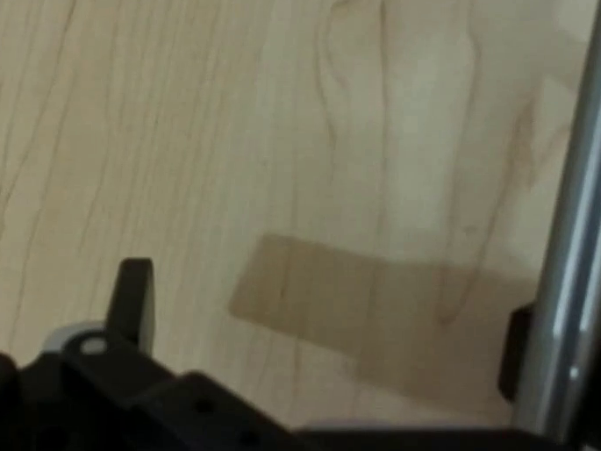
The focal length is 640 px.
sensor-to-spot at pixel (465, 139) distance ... 15.8 centimetres
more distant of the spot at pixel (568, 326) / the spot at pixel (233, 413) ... the spot at pixel (568, 326)
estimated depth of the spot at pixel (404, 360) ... 15.7 centimetres
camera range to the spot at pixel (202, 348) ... 17.4 centimetres
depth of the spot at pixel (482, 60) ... 15.9 centimetres
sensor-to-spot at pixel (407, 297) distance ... 15.8 centimetres
